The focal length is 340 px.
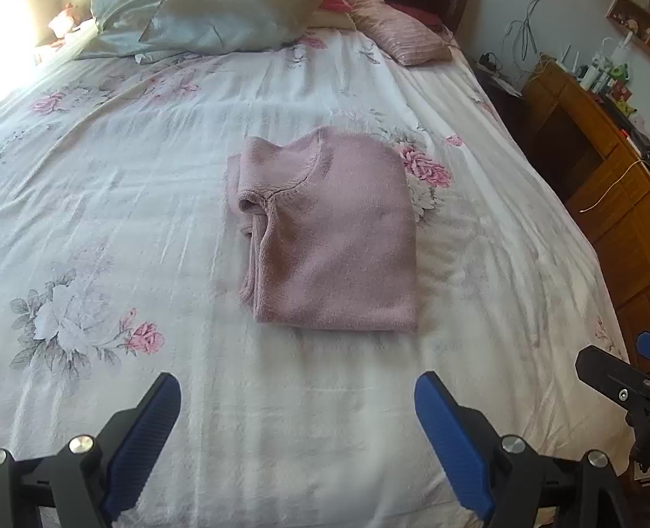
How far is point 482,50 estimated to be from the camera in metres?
1.635

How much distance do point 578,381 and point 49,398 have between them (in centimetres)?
79.8

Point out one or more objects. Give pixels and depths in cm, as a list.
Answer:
- bed [78,205]: 40.7 cm
- pink knitted sweater [332,235]: 40.7 cm

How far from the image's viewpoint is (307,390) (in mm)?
357

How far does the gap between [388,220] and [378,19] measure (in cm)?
101.9

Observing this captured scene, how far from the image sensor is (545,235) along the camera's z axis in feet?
1.986

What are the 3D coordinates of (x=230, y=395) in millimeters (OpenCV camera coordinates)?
(-102, 143, 335)

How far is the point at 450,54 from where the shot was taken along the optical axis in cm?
110.0

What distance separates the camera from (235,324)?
377mm

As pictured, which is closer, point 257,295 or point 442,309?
point 257,295

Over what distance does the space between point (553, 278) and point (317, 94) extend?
0.626 metres

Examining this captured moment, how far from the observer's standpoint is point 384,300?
393 millimetres

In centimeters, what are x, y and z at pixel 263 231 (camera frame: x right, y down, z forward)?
(-7.2, -3.9, 38.9)

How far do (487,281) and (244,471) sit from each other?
1.459 ft

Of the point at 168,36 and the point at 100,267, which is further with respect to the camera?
the point at 168,36

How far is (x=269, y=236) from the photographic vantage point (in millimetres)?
372

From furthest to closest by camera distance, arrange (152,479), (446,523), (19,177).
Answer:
(19,177) > (446,523) > (152,479)

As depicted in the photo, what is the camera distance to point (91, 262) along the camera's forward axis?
1.205 ft
